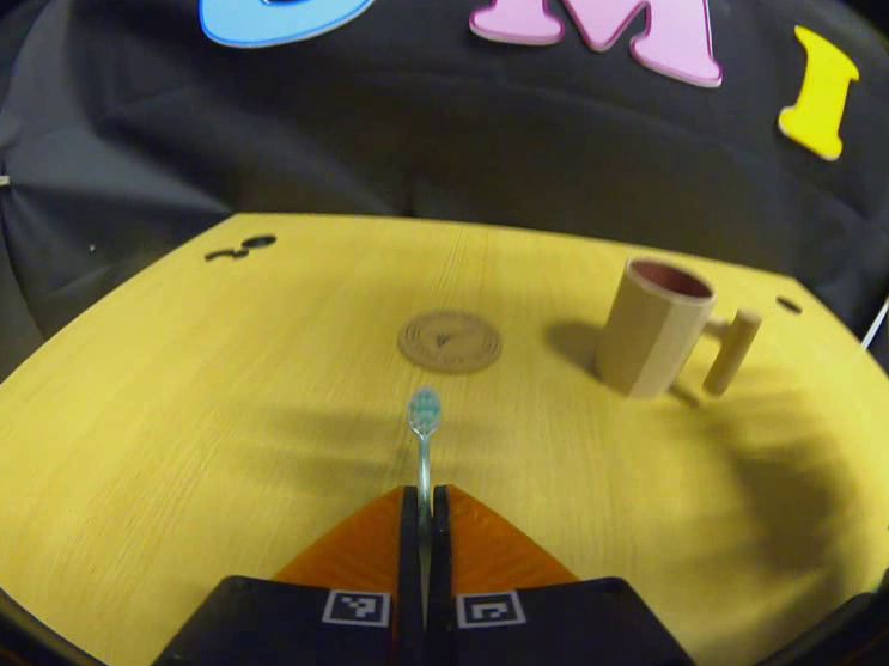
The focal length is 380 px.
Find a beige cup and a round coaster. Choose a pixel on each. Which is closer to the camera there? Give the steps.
Beige cup: pixel (662, 319), depth ≈ 23.0 cm
Round coaster: pixel (449, 341), depth ≈ 33.6 cm
Comparison: 23.0 < 33.6
Closer: beige cup
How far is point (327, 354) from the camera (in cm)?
31.8
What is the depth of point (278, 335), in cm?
33.7
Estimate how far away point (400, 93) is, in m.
0.421
